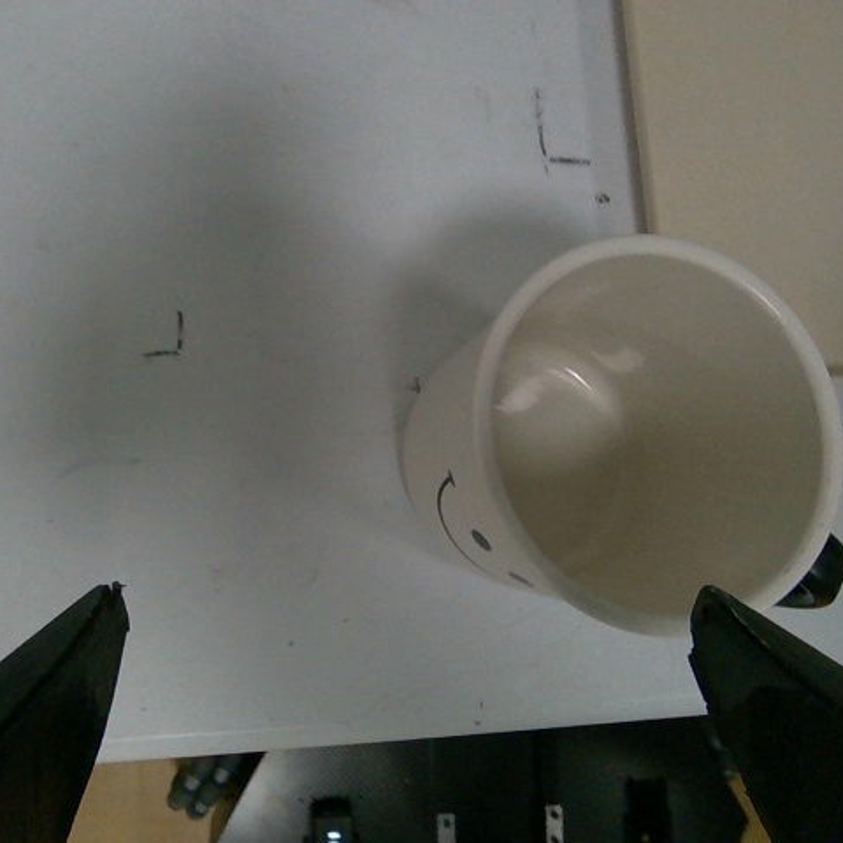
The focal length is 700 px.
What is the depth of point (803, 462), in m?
0.171
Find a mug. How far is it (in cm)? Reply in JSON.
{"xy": [633, 432], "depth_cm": 24.1}
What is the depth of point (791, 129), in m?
0.280
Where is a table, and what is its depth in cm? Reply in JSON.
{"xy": [34, 211], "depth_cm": 22.9}
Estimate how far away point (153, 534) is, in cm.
22.3
